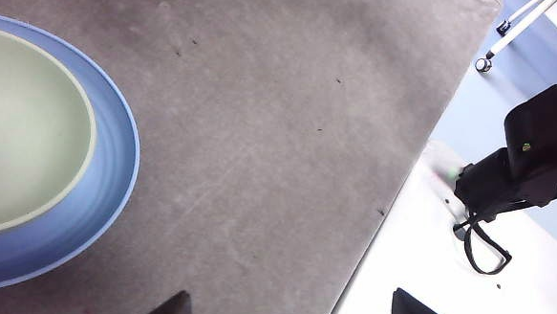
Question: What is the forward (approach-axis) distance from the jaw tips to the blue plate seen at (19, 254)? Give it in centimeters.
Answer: ~10.5 cm

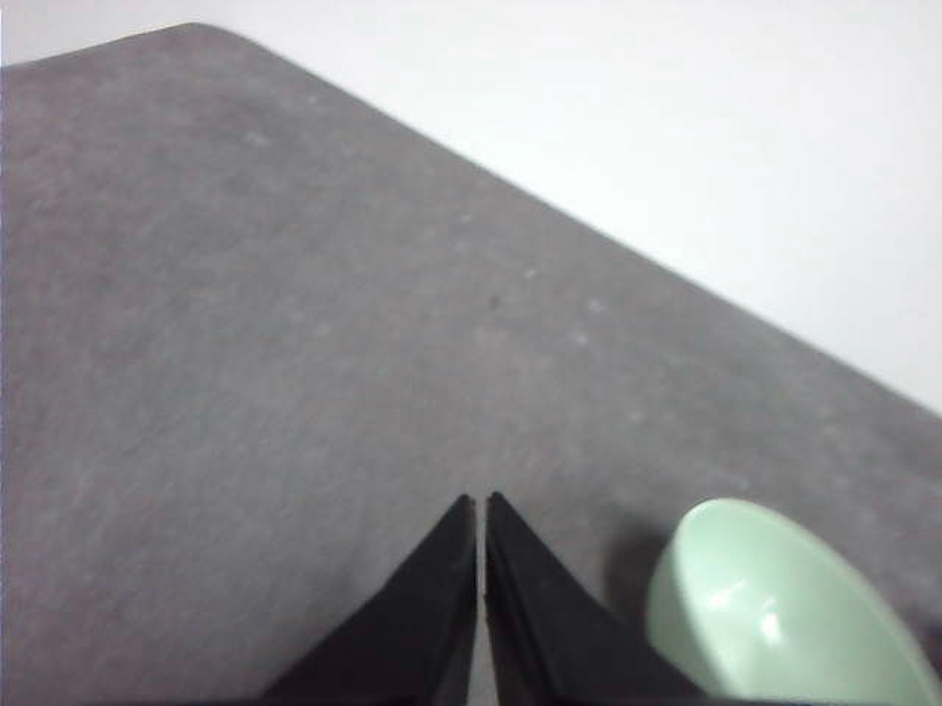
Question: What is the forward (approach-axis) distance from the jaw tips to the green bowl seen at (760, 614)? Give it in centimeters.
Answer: ~16.1 cm

